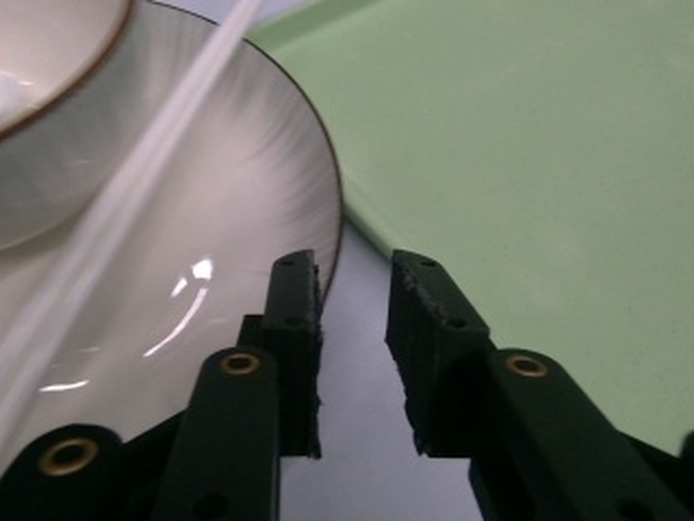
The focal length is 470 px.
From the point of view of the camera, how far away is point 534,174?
203mm

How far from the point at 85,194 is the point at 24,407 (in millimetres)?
64

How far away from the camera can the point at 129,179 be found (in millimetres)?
165

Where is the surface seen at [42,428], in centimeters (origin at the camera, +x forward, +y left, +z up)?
(12.5, 8.5, -4.7)

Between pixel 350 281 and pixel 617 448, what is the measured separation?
11.7cm

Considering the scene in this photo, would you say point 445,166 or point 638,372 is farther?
point 445,166

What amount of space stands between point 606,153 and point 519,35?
0.257 ft

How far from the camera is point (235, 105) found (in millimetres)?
175

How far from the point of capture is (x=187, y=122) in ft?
0.580

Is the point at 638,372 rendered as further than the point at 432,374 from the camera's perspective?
Yes

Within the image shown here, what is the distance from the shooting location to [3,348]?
13.3 cm

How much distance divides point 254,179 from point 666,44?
0.236 m

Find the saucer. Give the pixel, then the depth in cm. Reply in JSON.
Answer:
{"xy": [211, 237], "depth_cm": 15.9}

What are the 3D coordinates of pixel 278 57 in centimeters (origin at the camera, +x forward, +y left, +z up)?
(21.1, 3.1, 9.2)

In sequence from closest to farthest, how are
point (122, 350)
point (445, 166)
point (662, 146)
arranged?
point (122, 350), point (445, 166), point (662, 146)

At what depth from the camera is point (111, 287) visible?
147mm

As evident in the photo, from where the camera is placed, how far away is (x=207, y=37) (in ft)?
0.566

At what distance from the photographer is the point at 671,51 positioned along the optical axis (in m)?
0.257
